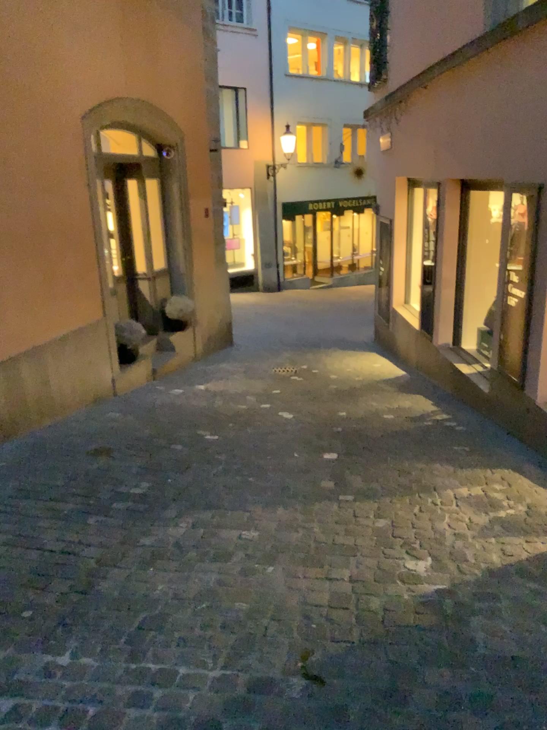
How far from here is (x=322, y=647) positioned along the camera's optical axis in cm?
211

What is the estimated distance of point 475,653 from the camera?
206 centimetres

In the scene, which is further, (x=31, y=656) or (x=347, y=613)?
(x=347, y=613)

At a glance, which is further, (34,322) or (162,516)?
(34,322)

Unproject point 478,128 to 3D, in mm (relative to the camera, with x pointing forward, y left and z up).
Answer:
(4836, -1644, 1821)

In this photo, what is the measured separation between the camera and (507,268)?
459cm

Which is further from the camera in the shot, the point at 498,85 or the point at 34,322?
the point at 34,322

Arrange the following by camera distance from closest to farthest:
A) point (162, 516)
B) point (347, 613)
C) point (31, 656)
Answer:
point (31, 656) → point (347, 613) → point (162, 516)

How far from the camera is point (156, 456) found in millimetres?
4285

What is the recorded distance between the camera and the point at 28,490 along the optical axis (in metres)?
3.64

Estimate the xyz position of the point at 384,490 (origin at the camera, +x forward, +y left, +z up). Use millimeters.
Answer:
(3578, -662, -786)

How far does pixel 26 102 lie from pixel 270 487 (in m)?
3.47

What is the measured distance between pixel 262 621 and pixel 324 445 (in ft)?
7.50

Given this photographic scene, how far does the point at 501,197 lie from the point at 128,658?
4.00 metres

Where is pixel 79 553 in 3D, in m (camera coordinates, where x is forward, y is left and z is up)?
(2.88, 0.91, -0.93)

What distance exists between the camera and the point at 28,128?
186 inches

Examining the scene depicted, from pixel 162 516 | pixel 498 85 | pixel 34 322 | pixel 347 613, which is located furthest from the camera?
pixel 34 322

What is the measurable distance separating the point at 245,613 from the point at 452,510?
141cm

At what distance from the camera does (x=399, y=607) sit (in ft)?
7.70

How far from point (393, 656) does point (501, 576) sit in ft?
2.47

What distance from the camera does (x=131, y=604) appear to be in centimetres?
244

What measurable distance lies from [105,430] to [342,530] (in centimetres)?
254

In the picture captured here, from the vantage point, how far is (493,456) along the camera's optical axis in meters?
4.11
